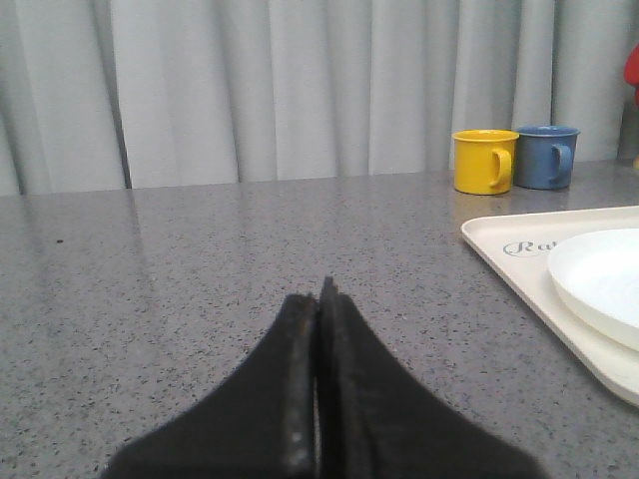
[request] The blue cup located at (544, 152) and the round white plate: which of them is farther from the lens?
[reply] It's the blue cup.
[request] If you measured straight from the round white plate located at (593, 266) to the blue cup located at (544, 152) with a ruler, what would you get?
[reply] I get 25.4 cm.
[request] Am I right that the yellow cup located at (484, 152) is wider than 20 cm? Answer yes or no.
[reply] no
